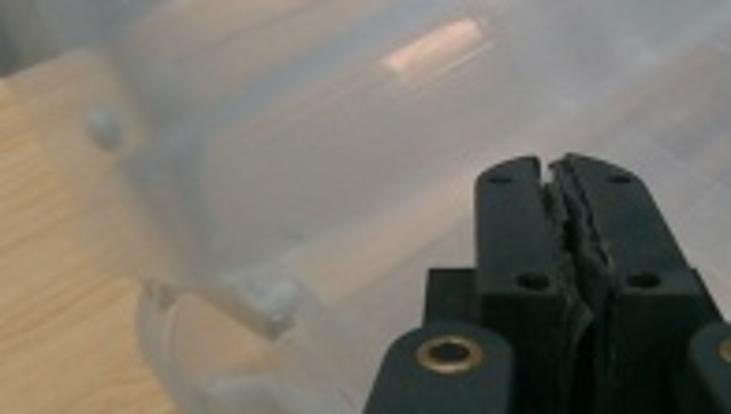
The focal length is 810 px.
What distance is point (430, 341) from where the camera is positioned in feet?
0.252

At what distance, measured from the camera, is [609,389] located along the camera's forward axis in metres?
0.081

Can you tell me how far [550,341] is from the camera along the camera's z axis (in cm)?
8.1

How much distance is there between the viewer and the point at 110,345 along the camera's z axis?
338mm

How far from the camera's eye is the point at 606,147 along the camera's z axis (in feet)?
1.194

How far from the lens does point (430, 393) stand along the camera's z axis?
0.070 m

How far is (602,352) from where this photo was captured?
0.082 m

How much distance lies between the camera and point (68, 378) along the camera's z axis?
12.96 inches

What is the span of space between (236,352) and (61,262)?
101 mm

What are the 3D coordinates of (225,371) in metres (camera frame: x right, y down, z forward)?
(-0.052, 0.062, 0.320)

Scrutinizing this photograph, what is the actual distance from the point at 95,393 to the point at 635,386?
278mm

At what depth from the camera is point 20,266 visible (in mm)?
375

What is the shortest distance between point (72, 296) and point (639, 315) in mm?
319

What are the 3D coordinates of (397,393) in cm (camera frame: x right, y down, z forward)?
(0.3, 1.6, 7.0)

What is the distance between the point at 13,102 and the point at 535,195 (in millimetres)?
418

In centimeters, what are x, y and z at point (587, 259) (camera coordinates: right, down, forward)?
(2.5, 0.6, 9.1)
